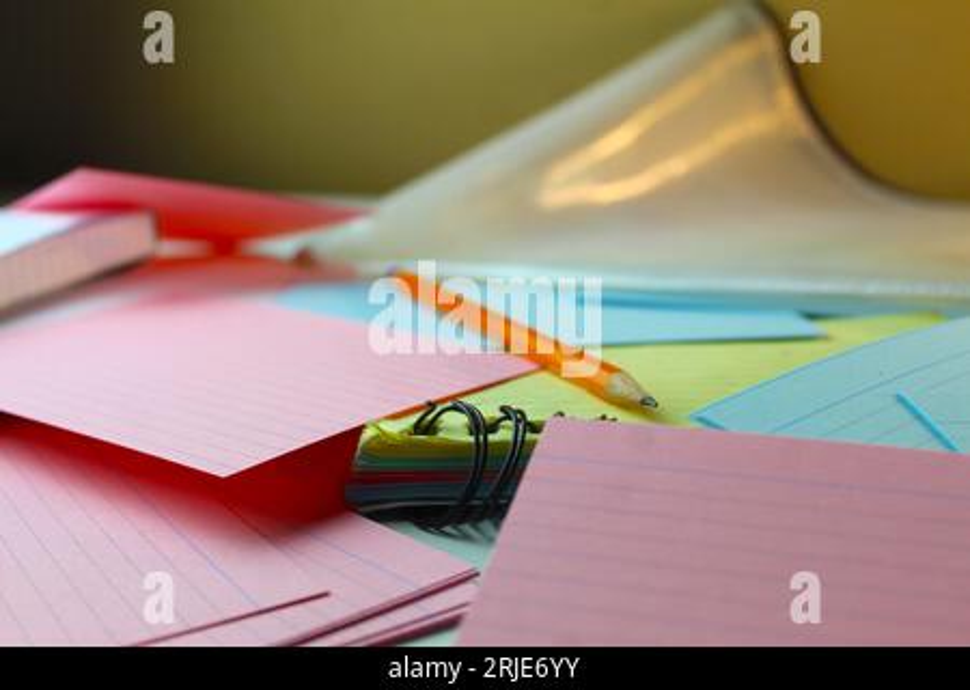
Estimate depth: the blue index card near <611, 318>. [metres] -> 0.428 m
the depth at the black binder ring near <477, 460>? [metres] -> 0.338 m
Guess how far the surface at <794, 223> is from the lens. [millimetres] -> 482 mm
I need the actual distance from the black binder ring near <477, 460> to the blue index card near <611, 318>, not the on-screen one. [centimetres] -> 9.9 cm
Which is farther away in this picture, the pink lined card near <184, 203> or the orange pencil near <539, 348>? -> the pink lined card
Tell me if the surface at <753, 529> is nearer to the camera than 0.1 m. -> no
